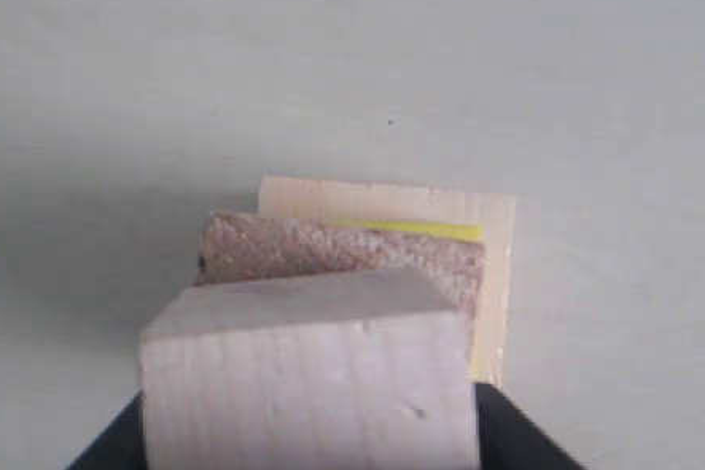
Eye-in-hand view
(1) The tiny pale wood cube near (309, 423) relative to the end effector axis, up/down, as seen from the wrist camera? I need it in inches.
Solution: 0.9 inches up
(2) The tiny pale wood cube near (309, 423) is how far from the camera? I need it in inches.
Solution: 3.5 inches
